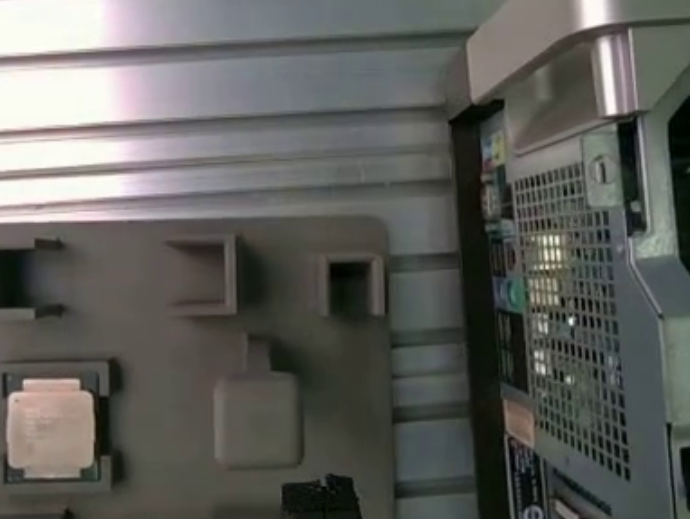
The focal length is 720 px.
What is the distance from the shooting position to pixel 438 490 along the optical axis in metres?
0.39

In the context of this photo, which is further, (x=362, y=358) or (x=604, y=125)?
(x=362, y=358)

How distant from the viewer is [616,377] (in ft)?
0.84

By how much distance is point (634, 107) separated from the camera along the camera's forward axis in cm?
22.7

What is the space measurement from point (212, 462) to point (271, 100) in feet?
0.63

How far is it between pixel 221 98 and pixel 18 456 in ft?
0.69

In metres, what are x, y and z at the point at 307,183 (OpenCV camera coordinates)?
(-0.020, -0.041, 0.382)

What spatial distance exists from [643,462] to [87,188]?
0.28 metres

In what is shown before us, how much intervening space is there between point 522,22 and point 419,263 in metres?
0.15

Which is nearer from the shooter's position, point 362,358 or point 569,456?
point 569,456

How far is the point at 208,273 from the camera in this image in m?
0.37

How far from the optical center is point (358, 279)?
14.34 inches

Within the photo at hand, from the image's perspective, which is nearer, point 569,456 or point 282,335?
point 569,456

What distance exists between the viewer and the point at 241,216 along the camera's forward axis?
37.8 cm

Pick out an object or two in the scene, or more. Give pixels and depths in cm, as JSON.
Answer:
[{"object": "cpu", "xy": [49, 429], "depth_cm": 34.5}]

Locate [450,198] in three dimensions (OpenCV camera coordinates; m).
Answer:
(0.056, -0.033, 0.390)

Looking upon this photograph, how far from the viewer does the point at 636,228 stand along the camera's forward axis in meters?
0.24

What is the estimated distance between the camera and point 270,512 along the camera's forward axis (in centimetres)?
36.3
